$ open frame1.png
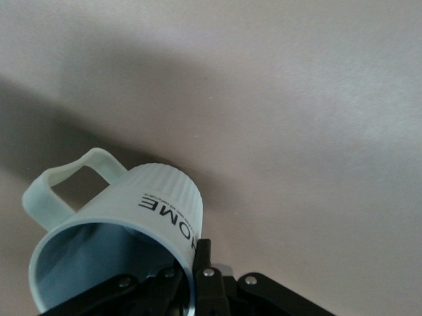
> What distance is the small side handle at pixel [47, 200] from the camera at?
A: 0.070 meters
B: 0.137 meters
B
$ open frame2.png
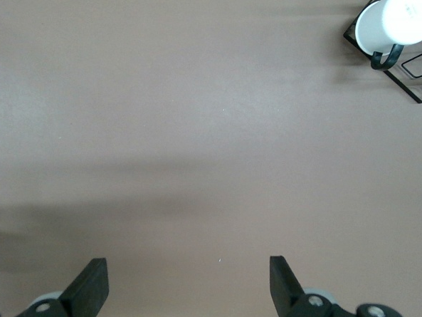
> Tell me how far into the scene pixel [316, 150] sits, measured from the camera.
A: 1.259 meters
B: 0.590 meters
B
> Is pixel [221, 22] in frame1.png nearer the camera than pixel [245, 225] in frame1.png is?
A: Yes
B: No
A
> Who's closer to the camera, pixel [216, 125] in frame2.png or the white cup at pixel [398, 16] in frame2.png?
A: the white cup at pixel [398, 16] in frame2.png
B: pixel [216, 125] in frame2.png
A
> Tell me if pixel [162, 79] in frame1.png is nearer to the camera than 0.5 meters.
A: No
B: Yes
B
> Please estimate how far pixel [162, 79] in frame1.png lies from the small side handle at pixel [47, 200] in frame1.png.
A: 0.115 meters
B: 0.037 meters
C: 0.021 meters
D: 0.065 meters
A
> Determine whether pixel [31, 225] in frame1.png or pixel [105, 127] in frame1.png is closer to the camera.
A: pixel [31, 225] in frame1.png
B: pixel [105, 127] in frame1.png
B
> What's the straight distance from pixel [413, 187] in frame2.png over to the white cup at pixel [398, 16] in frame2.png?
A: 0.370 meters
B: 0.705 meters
A
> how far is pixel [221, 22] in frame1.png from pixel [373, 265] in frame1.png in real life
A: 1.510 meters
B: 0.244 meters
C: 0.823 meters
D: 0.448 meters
B
